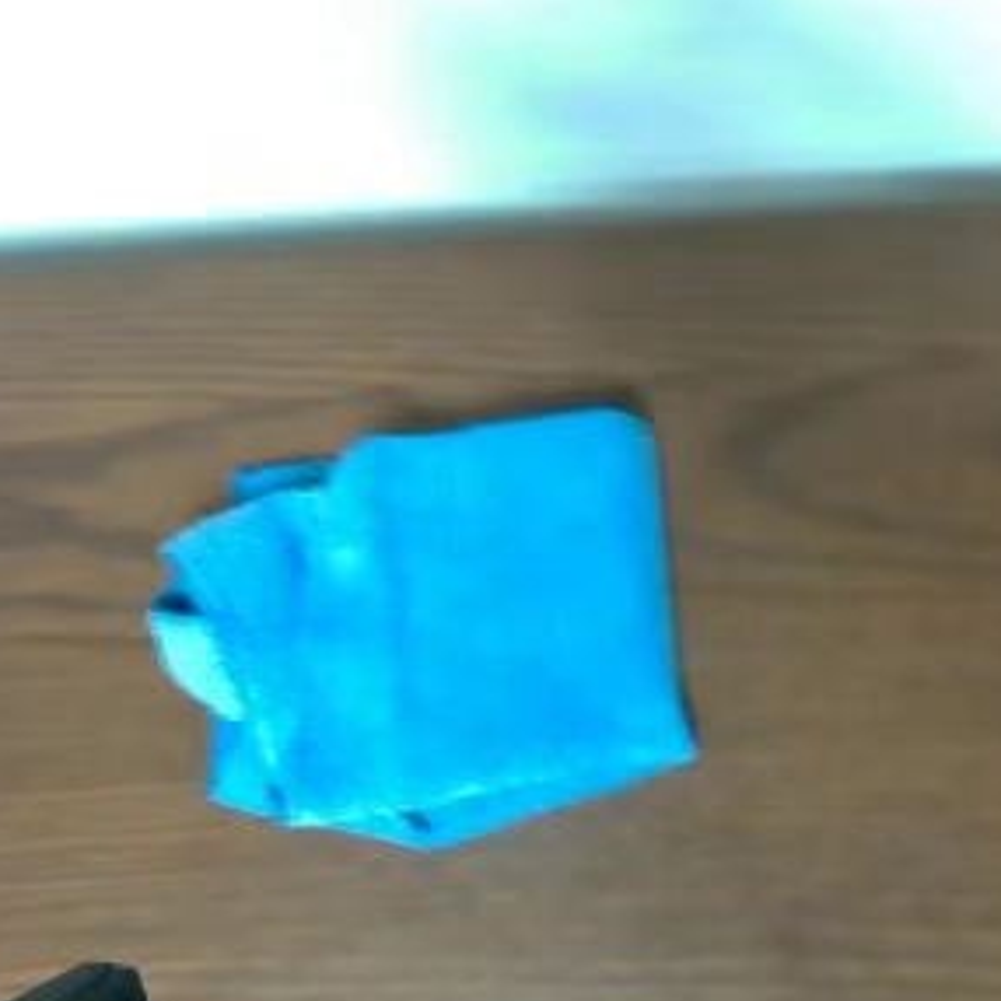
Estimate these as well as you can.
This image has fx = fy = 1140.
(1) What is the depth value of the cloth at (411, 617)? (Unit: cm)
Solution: 38.8 centimetres
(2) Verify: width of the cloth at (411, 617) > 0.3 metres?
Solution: no
